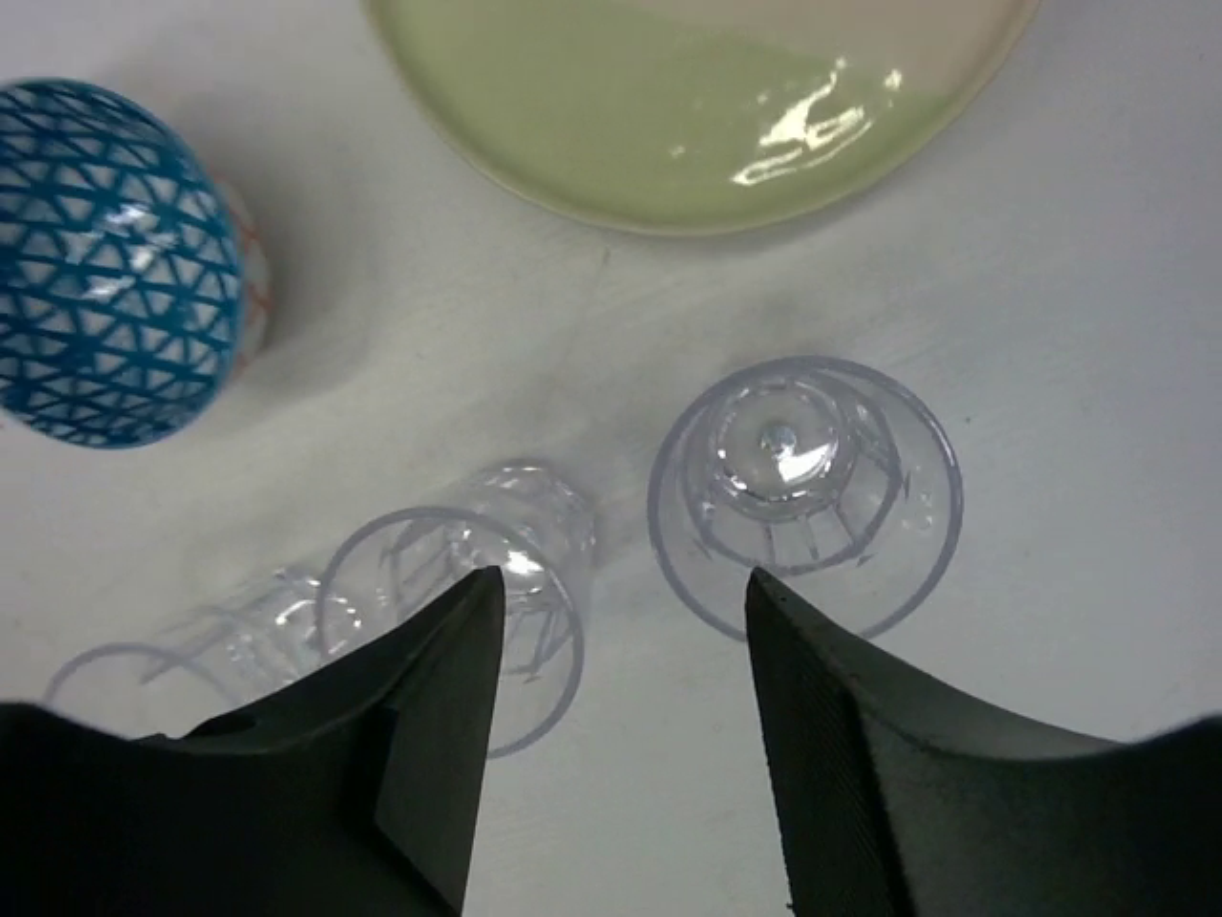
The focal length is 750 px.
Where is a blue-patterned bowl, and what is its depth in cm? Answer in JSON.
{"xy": [121, 253], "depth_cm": 28.4}
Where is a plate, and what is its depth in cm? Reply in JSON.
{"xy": [646, 115], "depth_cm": 21.9}
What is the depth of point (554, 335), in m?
0.283
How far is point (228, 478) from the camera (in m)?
0.313
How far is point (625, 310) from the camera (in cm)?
27.8
